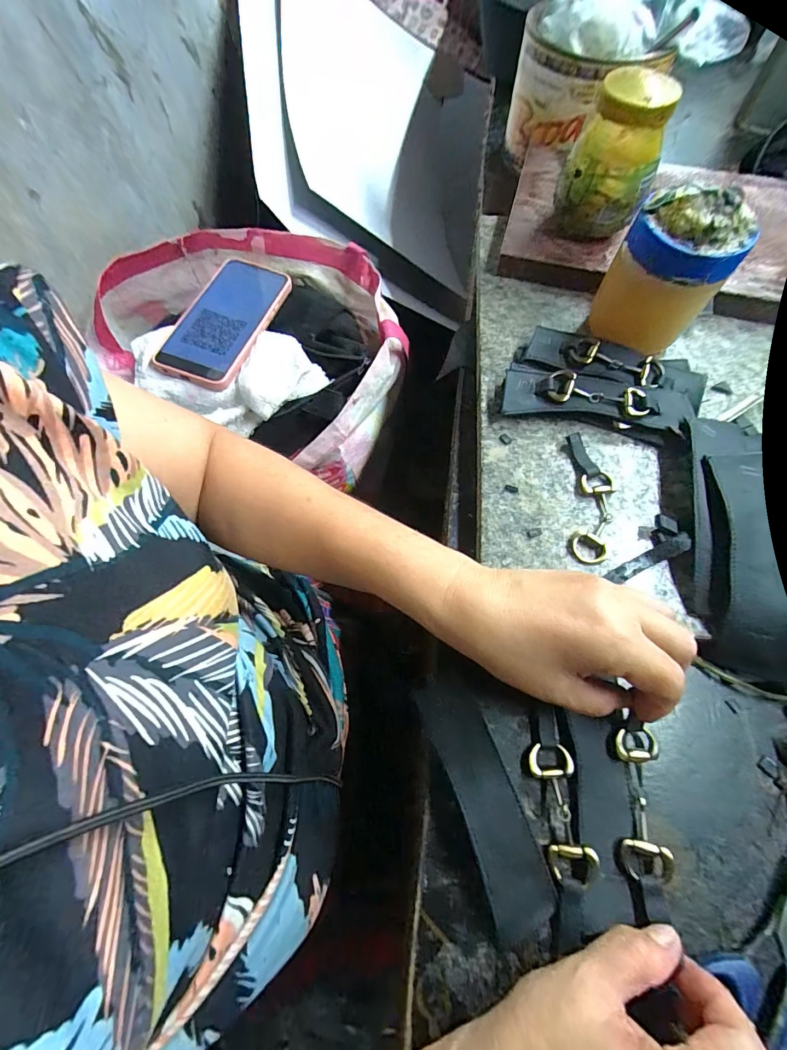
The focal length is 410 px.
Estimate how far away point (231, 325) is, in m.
0.418
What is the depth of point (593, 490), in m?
0.285
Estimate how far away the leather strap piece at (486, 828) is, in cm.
23.2
